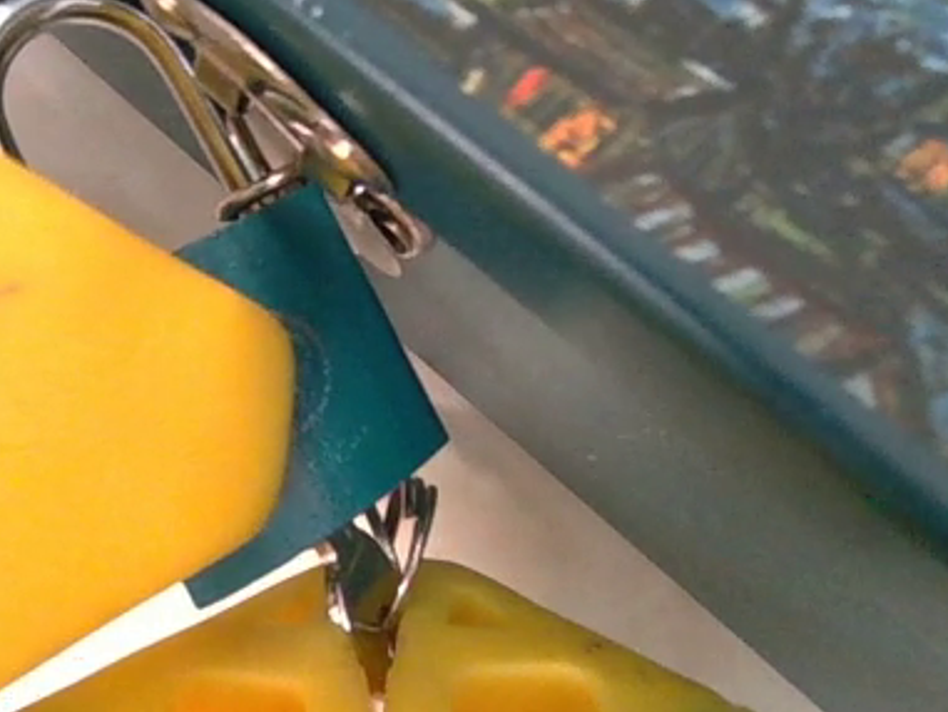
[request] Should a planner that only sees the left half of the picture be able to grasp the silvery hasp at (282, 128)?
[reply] Yes.
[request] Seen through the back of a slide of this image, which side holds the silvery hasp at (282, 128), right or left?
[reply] Right.
